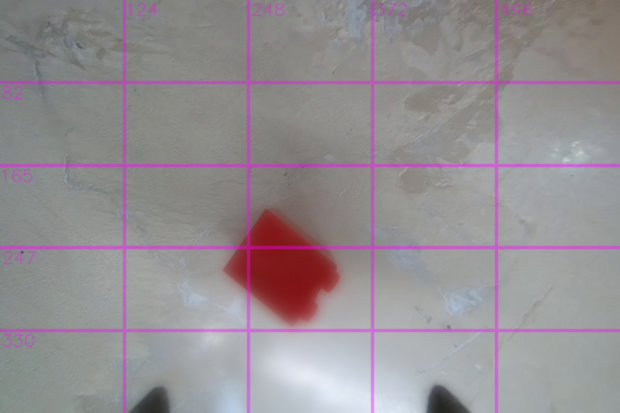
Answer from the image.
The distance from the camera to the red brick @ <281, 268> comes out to 133 millimeters.
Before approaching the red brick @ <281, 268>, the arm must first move 6 millimeters left and 11 millimeters up.
